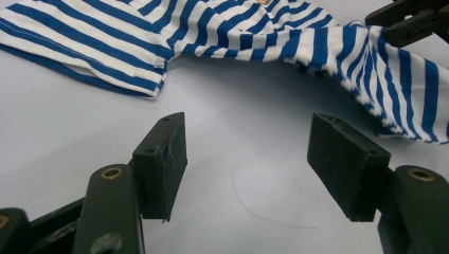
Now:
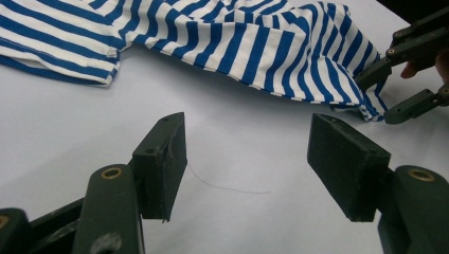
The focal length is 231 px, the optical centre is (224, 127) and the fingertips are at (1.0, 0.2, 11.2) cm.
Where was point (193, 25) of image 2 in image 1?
[247, 37]
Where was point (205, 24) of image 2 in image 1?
[261, 36]
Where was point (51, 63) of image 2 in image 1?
[100, 71]
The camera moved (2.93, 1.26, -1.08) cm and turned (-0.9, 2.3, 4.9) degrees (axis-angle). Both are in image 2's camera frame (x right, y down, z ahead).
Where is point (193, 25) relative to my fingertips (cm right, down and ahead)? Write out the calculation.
Match in image 1: (247, 37)
Lens distortion: small
Without the rotation = (247, 37) rotated by (0.9, -2.3, -4.9) degrees = (230, 32)
Parallax in x = 230 − 193 = 37 px
Pixels from centre = 230 − 224 = 6 px
Depth = (focal length × move right − pixels from centre × move ahead) ÷ parallax = (231 × 2.93 − 6 × (-1.08)) ÷ 37 = (676.83 − (-6.48)) ÷ 37 = 683.31 ÷ 37 = 18.5 cm
Right of the camera = (x − centre x) × depth ÷ focal length = (193 − 224) × 18.5 ÷ 231 = -2.5 cm
Down from the camera = (y − centre y) × depth ÷ focal length = (25 − 127) × 18.5 ÷ 231 = -8.2 cm
From the fingertips = (right, down, depth) − fingertips = (-2.5, -8.2, 18.5) − (1.0, 0.2, 11.2) = (-3.5, -8.4, 7.3) cm
Would the fingertips close on that exact spot? no
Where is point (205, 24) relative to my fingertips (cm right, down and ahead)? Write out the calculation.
Match in image 1: (261, 36)
Lens distortion: small
Without the rotation = (261, 36) rotated by (0.9, -2.3, -4.9) degrees = (244, 30)
Parallax in x = 244 − 205 = 39 px
Pixels from centre = 244 − 224 = 20 px
Depth = (focal length × move right − pixels from centre × move ahead) ÷ parallax = (231 × 2.93 − 20 × (-1.08)) ÷ 39 = (676.83 − (-21.6)) ÷ 39 = 698.43 ÷ 39 = 17.9 cm
Right of the camera = (x − centre x) × depth ÷ focal length = (205 − 224) × 17.9 ÷ 231 = -1.5 cm
Down from the camera = (y − centre y) × depth ÷ focal length = (24 − 127) × 17.9 ÷ 231 = -8.0 cm
From the fingertips = (right, down, depth) − fingertips = (-1.5, -8.0, 17.9) − (1.0, 0.2, 11.2) = (-2.5, -8.2, 6.7) cm
Would the fingertips close on that exact spot? no
